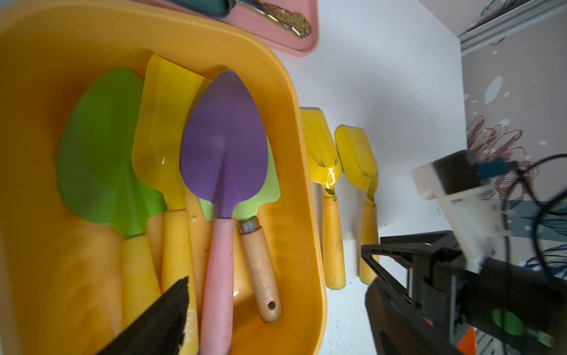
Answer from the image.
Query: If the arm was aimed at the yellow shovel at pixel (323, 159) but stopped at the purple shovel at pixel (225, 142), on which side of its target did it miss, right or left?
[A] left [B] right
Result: A
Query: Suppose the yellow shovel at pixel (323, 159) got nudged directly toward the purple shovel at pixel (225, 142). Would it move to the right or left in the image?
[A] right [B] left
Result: B
